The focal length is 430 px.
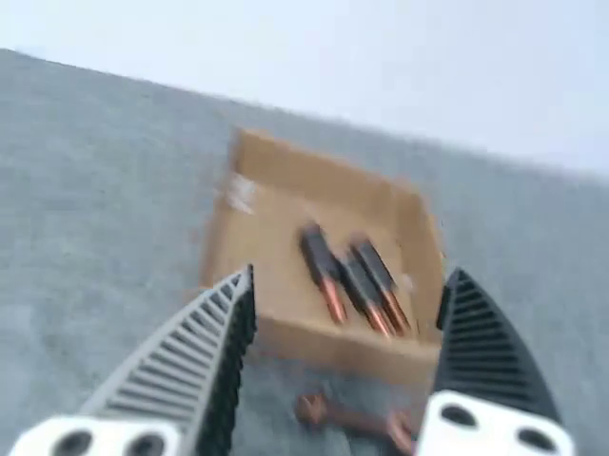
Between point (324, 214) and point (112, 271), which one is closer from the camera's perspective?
point (112, 271)

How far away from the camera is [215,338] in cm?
10.0

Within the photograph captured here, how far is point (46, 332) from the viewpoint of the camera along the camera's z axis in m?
0.220

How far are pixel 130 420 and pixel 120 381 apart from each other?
0.037 ft

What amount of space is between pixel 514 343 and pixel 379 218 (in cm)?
29.6

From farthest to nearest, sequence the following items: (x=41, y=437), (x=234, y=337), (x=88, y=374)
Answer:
(x=88, y=374), (x=234, y=337), (x=41, y=437)

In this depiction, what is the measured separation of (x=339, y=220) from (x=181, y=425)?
295 millimetres

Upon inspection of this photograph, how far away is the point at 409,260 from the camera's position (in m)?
0.351

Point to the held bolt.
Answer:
[347, 418]

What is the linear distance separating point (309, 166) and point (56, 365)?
21.9 cm

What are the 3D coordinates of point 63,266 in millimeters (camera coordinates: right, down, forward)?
(-133, 24, 245)

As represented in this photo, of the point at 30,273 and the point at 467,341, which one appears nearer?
the point at 467,341

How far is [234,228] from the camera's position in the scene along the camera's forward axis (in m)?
0.317

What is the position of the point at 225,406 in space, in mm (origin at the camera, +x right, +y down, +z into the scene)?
(-16, 40, 95)

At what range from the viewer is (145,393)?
0.085 m

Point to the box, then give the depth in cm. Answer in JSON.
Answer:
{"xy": [277, 181], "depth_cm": 35.5}

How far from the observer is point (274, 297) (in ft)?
0.957

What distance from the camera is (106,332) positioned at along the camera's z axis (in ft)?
0.756

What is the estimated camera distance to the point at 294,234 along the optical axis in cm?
33.7
